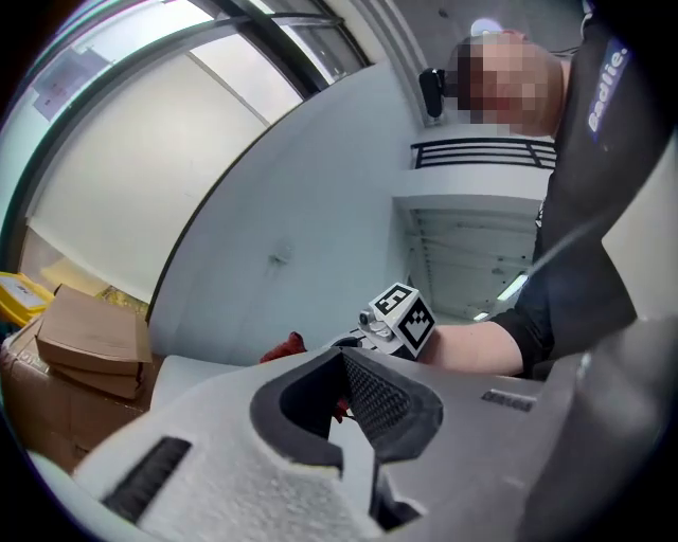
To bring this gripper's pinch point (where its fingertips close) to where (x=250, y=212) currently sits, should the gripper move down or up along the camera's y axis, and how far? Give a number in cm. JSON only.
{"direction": "up", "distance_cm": 27.1}

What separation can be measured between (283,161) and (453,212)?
6.371ft

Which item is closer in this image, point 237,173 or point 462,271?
point 237,173

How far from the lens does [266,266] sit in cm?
63.5

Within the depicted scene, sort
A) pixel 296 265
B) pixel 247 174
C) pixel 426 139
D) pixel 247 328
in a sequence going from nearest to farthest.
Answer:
pixel 247 174, pixel 247 328, pixel 296 265, pixel 426 139

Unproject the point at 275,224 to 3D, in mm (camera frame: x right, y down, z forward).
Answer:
(-270, -189, 639)

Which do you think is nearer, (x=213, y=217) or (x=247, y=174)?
(x=213, y=217)

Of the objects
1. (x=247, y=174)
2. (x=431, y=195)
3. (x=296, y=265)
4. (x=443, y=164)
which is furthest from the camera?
(x=443, y=164)

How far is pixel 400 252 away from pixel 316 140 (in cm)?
159.0

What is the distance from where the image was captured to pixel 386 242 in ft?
5.039

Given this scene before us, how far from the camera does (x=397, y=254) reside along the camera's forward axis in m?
1.852

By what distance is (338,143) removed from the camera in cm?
83.9

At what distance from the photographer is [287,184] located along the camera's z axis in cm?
64.5

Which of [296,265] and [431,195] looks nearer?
[296,265]

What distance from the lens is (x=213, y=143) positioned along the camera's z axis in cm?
55.5

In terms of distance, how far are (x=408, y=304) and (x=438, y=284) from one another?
3857 mm

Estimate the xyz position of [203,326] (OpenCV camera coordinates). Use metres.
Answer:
(-0.485, 0.205, 0.452)

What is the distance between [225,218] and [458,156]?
250.1 cm

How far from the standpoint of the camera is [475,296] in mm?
3042

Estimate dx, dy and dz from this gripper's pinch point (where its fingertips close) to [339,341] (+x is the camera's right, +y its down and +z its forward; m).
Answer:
(-0.008, 0.065, 0.138)

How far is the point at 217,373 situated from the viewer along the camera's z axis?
0.378 metres

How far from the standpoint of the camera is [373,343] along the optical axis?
21.4 cm

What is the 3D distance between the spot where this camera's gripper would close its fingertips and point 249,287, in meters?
0.604

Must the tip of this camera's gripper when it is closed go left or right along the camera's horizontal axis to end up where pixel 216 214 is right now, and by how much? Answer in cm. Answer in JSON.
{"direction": "left", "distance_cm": 42.2}

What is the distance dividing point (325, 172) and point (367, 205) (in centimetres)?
47.3

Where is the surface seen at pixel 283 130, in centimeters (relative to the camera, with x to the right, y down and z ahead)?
(-25.2, -62.4, 56.2)

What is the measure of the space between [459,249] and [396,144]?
1.751 m
